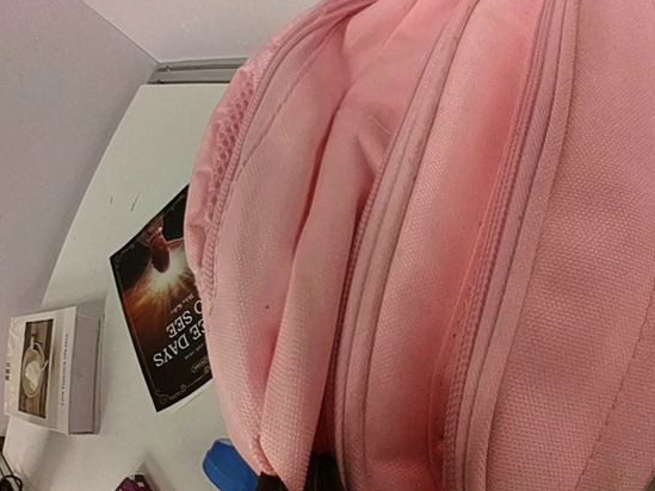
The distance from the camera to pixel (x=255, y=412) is 3 in.
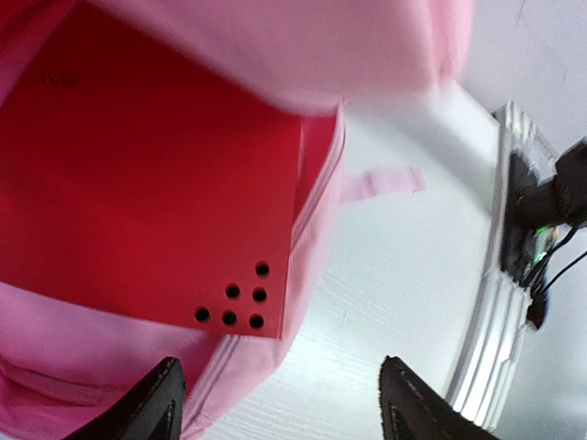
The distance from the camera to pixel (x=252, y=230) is 7 in.
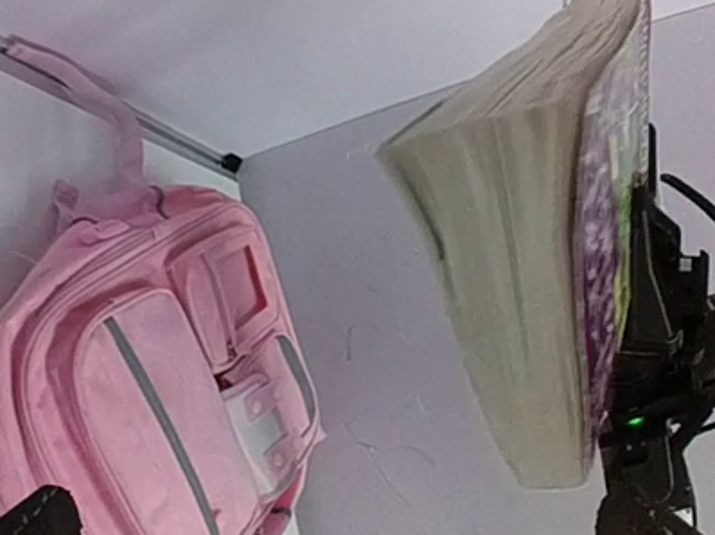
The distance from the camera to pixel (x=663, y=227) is 11 in.
